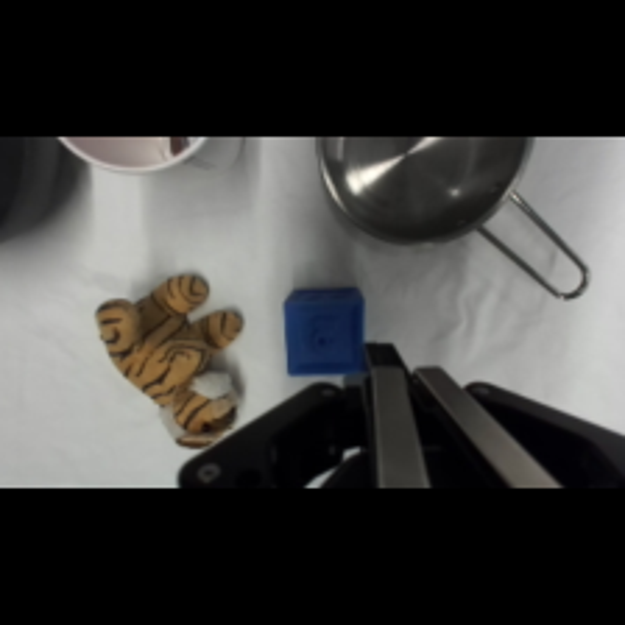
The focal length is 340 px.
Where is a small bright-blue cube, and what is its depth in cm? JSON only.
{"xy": [325, 333], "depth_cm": 24.0}
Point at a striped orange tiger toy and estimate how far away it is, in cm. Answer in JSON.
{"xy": [168, 350], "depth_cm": 23.9}
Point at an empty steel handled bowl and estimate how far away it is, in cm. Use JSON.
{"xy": [425, 185], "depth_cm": 26.4}
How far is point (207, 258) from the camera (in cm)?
28.6
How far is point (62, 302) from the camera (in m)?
0.300
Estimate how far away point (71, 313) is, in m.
0.302
